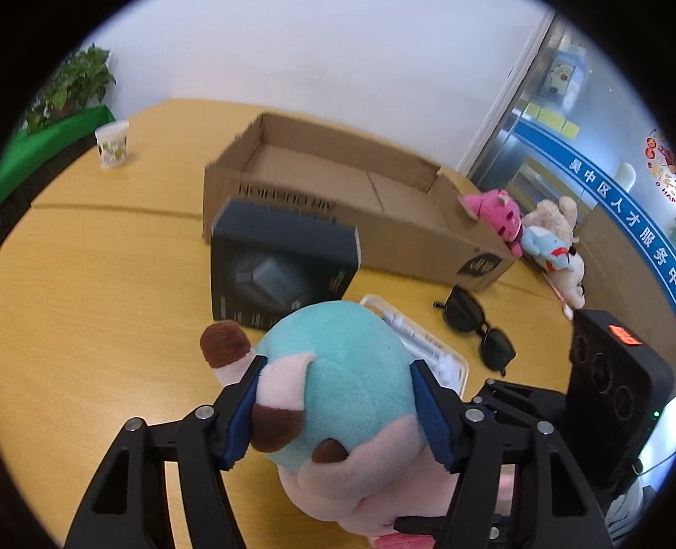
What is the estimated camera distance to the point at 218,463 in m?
0.058

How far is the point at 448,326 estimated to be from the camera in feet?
0.998

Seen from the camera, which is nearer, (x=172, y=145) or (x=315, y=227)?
(x=315, y=227)

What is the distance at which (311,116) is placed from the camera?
2.609 feet

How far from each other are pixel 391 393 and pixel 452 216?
483 mm

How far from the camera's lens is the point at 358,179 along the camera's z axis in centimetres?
48.8

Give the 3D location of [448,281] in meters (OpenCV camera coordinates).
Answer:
(0.153, -0.016, 0.343)

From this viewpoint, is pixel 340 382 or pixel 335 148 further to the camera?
pixel 335 148

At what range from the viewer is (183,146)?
38.0cm

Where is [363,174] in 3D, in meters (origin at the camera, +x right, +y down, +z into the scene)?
(0.053, -0.256, 0.519)

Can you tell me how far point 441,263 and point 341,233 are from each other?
18.8 cm

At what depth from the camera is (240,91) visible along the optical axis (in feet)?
2.227

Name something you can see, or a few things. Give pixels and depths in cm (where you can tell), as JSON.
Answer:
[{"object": "open cardboard box", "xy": [380, 241], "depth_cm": 27.5}, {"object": "paper cup", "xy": [112, 144]}, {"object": "yellow table", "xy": [106, 275]}, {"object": "plush toy", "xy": [351, 372], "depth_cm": 9.8}, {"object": "black product box", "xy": [279, 270], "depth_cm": 16.5}]

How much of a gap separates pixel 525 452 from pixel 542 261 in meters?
0.687

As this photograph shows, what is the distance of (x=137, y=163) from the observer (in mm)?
305

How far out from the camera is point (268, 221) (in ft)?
0.526

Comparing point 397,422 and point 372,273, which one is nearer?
point 397,422
